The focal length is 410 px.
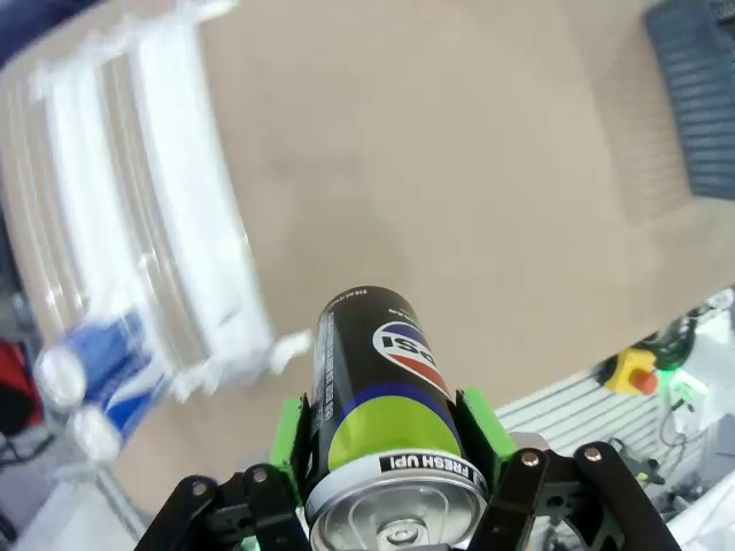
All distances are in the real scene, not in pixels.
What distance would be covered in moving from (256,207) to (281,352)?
0.486ft

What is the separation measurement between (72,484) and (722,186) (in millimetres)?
2215

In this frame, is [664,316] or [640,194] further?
[664,316]

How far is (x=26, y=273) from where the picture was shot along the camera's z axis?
0.360m

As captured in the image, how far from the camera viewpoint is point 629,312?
47.6 centimetres

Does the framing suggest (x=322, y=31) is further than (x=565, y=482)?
Yes

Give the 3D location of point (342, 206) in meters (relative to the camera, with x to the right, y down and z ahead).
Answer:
(-0.032, -0.090, 0.400)

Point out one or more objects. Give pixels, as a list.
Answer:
- black can [384,414]

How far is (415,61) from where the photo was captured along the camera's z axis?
378 millimetres

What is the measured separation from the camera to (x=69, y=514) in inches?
44.09

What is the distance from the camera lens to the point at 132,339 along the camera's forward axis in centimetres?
36.1

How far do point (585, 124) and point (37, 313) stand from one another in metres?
0.679

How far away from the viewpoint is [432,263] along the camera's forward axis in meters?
0.425

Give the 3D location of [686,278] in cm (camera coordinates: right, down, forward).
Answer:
(44.6, -2.7, 48.1)

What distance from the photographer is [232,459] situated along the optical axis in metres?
0.441

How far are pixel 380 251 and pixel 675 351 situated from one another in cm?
62.0

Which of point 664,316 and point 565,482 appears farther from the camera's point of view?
point 664,316

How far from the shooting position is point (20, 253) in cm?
35.4
